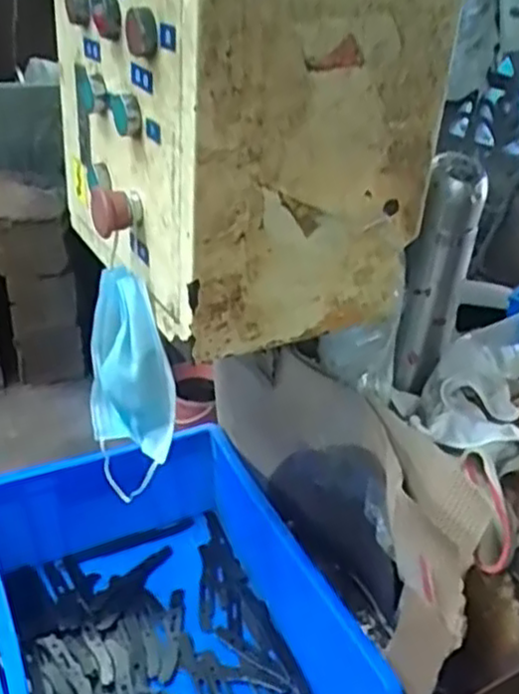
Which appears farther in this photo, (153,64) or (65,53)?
(65,53)

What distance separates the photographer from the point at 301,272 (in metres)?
0.551

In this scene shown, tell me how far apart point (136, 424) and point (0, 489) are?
0.289m

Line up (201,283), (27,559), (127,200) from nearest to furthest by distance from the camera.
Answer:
(201,283), (127,200), (27,559)

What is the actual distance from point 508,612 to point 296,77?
0.441m

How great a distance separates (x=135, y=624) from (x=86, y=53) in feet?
1.916

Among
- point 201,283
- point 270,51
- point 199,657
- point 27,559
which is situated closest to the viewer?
point 270,51

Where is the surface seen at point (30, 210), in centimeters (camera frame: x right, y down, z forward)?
(-63.9, -37.9, 206.3)

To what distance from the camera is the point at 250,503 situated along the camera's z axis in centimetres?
83.3

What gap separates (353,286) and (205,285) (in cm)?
13.7

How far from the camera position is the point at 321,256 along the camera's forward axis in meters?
0.550

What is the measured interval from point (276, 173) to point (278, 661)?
518 mm

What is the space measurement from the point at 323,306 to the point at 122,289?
164mm

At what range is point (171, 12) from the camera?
457 millimetres

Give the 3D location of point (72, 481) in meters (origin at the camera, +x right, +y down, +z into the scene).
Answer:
(-0.219, 0.157, 0.859)

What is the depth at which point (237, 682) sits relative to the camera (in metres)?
0.747

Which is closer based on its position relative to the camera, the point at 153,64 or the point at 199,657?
the point at 153,64

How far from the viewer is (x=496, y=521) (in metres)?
0.553

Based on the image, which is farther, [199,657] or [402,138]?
[199,657]

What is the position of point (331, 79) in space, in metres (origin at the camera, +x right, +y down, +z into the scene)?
(0.047, -0.176, 0.491)

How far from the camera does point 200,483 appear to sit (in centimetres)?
93.2

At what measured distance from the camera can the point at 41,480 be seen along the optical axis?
84.4 cm

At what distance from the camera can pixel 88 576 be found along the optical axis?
88.3 cm
